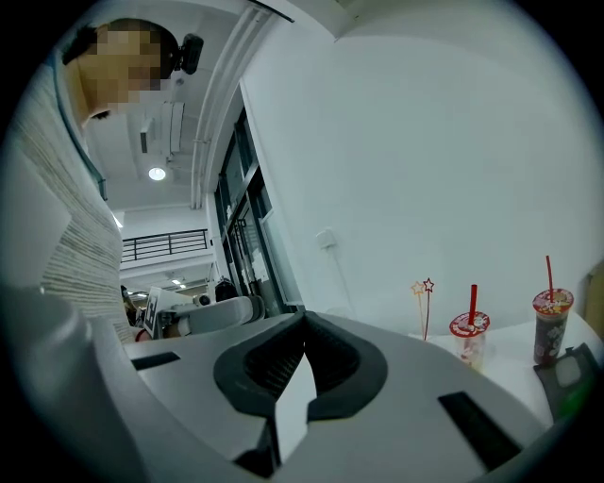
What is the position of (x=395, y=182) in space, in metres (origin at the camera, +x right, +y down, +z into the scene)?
(0.367, -0.240, 0.482)

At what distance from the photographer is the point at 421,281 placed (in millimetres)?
449

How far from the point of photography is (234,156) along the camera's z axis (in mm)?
3133

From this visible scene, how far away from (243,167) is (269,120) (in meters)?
1.392

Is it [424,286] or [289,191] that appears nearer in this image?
[424,286]

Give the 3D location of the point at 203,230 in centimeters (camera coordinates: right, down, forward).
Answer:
(-390.6, -47.7, 488.7)

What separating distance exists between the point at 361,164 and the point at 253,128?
144.2 cm

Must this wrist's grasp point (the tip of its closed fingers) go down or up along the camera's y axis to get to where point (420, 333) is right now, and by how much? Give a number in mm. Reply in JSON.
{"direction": "down", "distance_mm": 332}

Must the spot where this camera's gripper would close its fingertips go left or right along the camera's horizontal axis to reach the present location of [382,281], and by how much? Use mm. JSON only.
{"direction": "right", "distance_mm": 360}

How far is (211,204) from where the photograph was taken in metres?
4.543

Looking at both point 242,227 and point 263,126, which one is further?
point 242,227

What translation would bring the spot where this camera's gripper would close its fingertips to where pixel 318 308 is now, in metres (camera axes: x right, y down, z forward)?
(0.108, 0.388, 0.789)

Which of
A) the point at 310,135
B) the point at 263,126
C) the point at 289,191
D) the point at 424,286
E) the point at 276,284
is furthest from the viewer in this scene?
the point at 276,284

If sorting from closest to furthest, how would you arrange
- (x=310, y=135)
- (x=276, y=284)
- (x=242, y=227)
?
(x=310, y=135) < (x=276, y=284) < (x=242, y=227)

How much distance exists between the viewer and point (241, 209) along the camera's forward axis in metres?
2.607

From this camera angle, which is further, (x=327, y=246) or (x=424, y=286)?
(x=327, y=246)

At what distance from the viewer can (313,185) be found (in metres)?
0.807

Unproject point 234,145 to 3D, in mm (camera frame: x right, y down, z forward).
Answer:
(-1822, -2575, 3123)

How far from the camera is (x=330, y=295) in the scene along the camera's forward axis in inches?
31.83

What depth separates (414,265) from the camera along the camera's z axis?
1.533ft

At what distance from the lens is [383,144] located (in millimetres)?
481

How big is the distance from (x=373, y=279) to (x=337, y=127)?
79.5 centimetres

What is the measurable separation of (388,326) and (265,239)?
1.816m

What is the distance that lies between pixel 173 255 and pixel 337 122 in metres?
5.948

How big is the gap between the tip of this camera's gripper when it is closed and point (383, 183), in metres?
0.613

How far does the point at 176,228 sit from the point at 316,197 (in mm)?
6101

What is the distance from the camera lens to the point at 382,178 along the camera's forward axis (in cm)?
51.8
